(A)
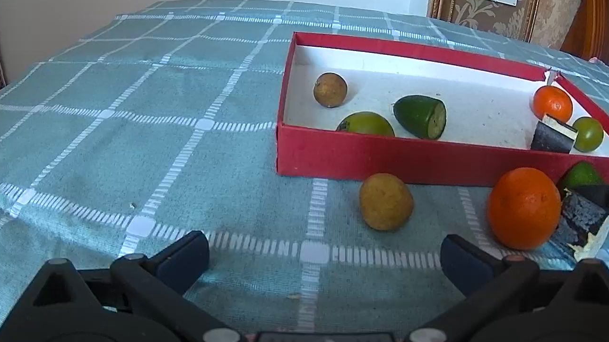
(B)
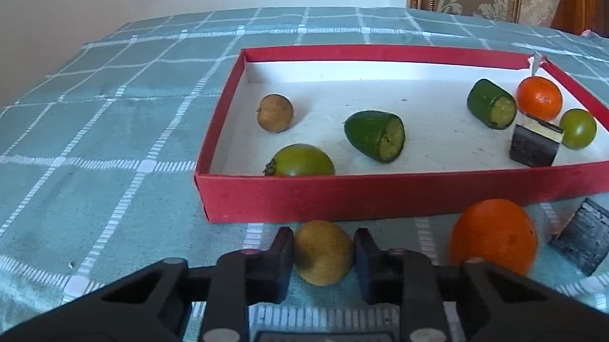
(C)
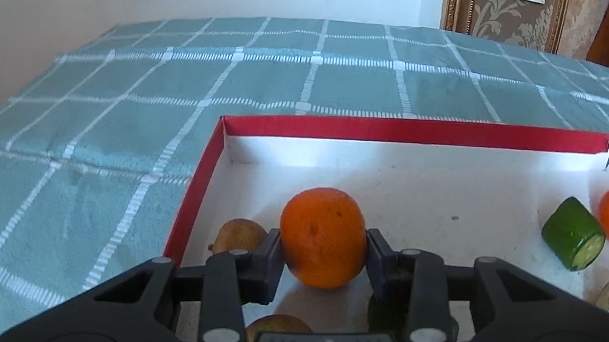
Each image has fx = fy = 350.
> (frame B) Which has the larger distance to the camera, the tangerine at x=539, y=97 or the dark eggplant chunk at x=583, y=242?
tangerine
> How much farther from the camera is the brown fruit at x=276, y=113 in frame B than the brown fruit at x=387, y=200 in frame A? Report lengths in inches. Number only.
3.0
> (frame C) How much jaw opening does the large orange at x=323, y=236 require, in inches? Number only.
1.3
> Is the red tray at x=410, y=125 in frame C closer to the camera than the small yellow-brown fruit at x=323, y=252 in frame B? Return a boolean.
False
